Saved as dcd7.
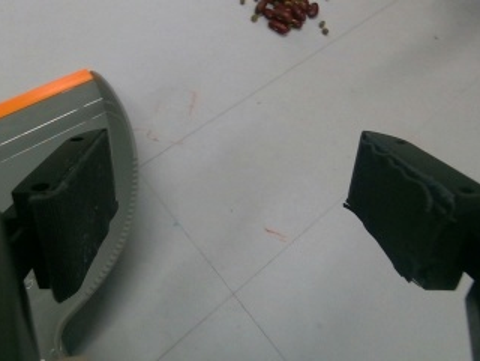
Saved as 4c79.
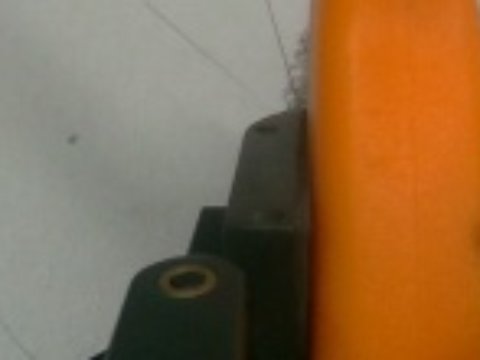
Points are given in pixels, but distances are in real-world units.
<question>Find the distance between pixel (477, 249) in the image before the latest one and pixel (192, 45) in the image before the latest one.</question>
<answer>Taking depth into account, pixel (477, 249) in the image before the latest one and pixel (192, 45) in the image before the latest one are 21.8 cm apart.</answer>
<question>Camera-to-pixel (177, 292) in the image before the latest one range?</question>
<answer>In camera coordinates, pixel (177, 292) in the image before the latest one has a depth of 17.0 cm.</answer>
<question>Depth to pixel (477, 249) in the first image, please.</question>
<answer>Measured from the camera, pixel (477, 249) in the first image is 7.6 cm away.</answer>
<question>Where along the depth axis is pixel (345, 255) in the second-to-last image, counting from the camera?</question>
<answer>The camera is separated from pixel (345, 255) in the second-to-last image by 19.1 cm.</answer>
